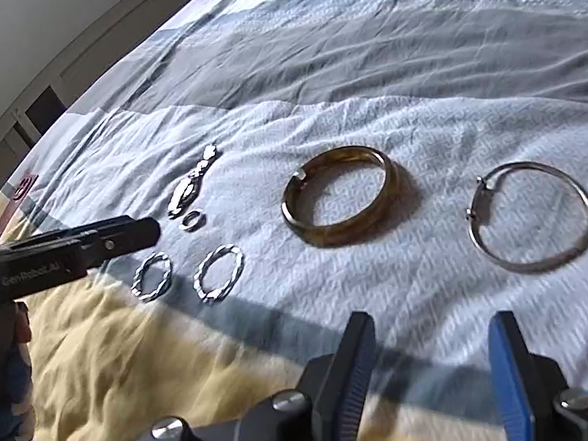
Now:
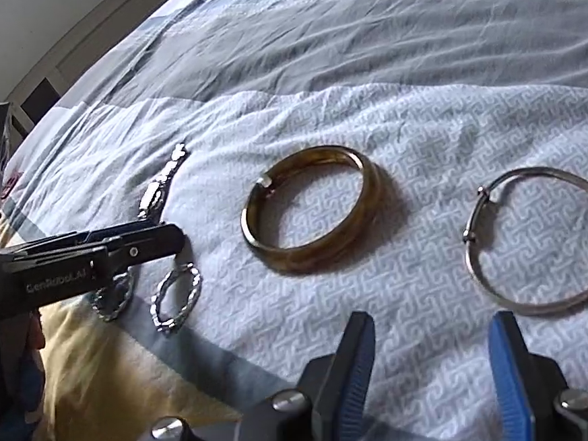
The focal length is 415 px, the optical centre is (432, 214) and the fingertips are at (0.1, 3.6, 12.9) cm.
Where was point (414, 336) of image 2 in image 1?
[431, 288]
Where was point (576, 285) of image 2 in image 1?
[554, 249]
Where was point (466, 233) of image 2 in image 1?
[469, 212]
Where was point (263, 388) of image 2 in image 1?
[307, 336]
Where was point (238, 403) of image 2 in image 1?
[283, 351]
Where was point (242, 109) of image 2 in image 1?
[269, 116]
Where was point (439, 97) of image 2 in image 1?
[443, 107]
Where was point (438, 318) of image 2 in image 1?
[450, 274]
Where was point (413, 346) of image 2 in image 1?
[431, 295]
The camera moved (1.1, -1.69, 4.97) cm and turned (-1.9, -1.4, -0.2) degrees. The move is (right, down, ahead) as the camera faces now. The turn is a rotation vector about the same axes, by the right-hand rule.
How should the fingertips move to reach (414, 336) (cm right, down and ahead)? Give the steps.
Same point in image 1: (431, 288)
Lens distortion: small
Corrected for the turn = (431, 288) rotated by (1.9, 1.4, 0.2) degrees = (441, 274)
Shift in y = 274 - 336 = -62 px
Pixels from centre = 274 - 214 = 60 px
Depth = (focal length * move down - pixels from centre * move ahead) / shift = (415 * (-1.69) - 60 * 4.97) / (-62) = (-701.35 - 298.2) / (-62) = -999.55 / (-62) = 16.1 cm
Right of the camera: about -0.7 cm
Down from the camera: about 4.9 cm
Offset = (right, down, depth) - fingertips = (-0.7, 4.9, 16.1) - (0.1, 3.6, 12.9) = (-0.8, 1.3, 3.2) cm
Is that point where the fingertips would close? no
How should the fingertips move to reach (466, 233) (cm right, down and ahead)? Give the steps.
Same point in image 1: (469, 212)
Lens distortion: small
Corrected for the turn = (469, 212) rotated by (1.9, 1.4, 0.2) degrees = (479, 198)
Shift in y = 198 - 233 = -35 px
Pixels from centre = 198 - 214 = -16 px
Depth = (focal length * move down - pixels from centre * move ahead) / shift = (415 * (-1.69) - (-16) * 4.97) / (-35) = (-701.35 - (-79.52)) / (-35) = -621.83 / (-35) = 17.8 cm
Right of the camera = (x - centre x) * depth / focal length = (466 - 432) * 17.8 / 415 = 1.5 cm
Down from the camera = (y - centre y) * depth / focal length = (233 - 214) * 17.8 / 415 = 0.8 cm
Offset = (right, down, depth) - fingertips = (1.5, 0.8, 17.8) - (0.1, 3.6, 12.9) = (1.4, -2.8, 4.9) cm
Is that point where the fingertips would close? no
